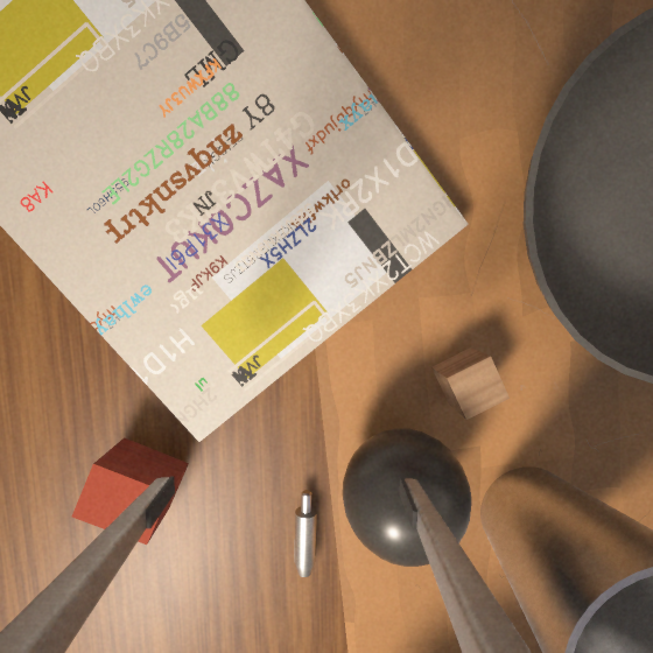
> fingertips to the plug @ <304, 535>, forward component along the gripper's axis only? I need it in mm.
55 mm
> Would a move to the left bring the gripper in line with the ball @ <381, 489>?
No
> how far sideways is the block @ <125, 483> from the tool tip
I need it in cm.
Left: 7.5 cm
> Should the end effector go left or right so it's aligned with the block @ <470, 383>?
Right
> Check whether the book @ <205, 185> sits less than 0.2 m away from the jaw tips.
Yes
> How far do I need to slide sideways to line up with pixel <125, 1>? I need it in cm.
Left: 7.0 cm
